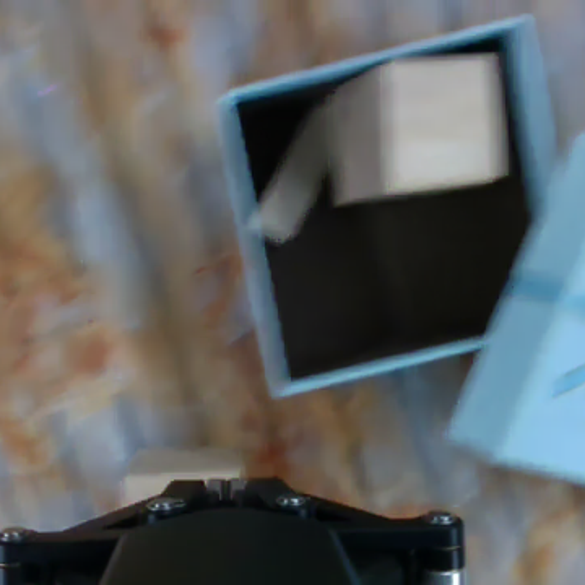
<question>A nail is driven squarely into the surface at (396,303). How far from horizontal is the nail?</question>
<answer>About 89°.</answer>
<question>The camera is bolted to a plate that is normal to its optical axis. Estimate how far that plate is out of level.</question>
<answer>About 5°.</answer>
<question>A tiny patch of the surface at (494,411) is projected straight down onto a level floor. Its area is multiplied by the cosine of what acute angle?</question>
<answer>About 55°.</answer>
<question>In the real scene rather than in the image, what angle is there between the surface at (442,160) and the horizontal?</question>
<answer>About 15°.</answer>
